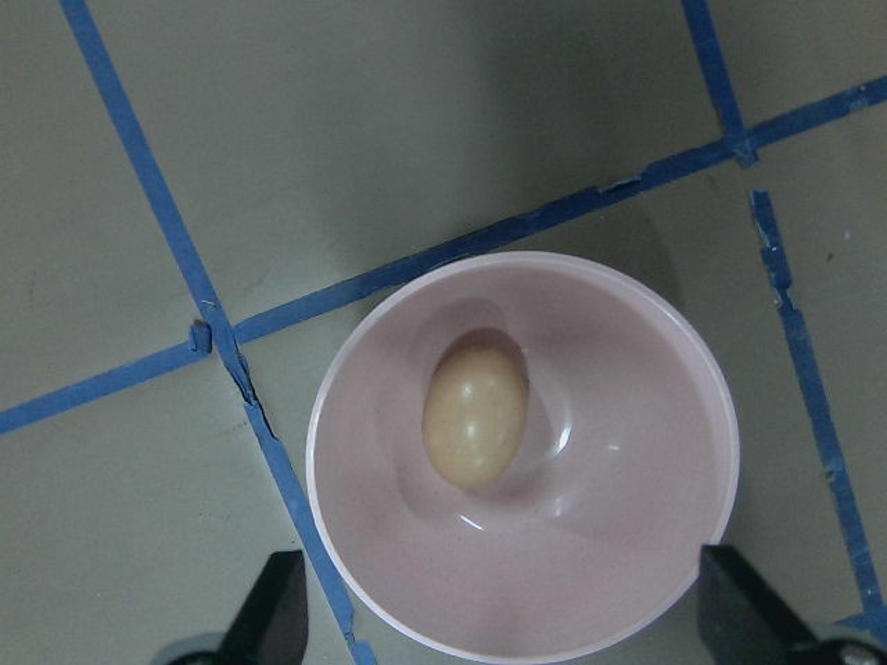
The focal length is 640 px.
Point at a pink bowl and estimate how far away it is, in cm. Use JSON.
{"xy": [541, 567], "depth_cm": 26.2}
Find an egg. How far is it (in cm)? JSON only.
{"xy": [476, 401], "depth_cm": 25.5}
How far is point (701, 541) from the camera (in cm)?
23.5
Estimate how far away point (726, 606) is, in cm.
13.0
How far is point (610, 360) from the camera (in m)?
0.274
